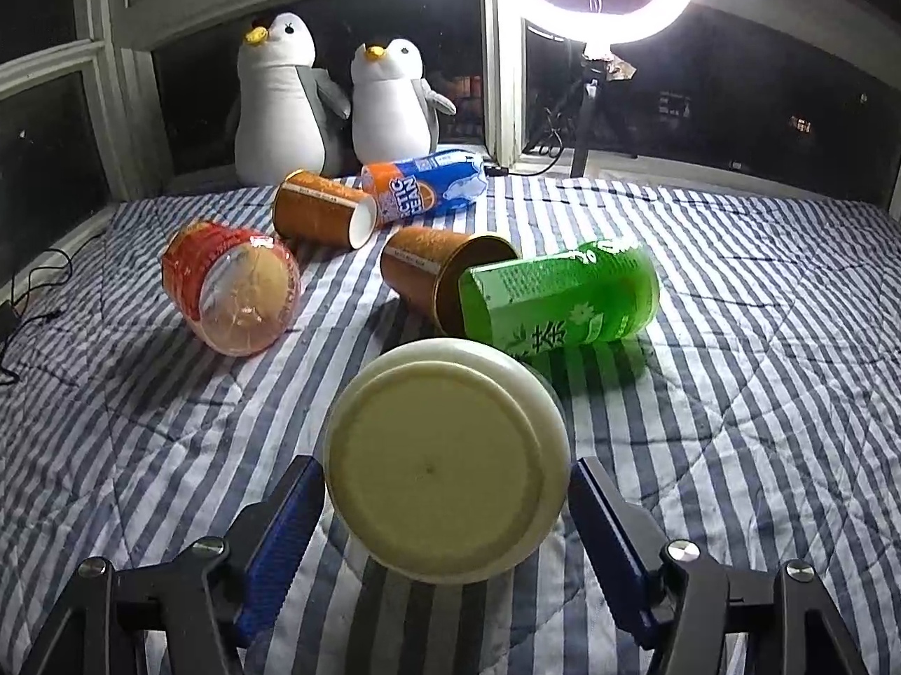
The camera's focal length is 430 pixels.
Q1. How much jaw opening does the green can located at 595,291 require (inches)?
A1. ~2.3 in

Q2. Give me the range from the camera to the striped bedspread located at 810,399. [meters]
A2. ~0.227 m

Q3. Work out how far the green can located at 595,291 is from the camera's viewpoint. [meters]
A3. ~0.247 m

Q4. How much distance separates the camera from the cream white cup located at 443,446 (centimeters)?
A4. ~11.0 cm

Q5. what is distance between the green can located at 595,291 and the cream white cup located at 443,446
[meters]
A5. ~0.175 m

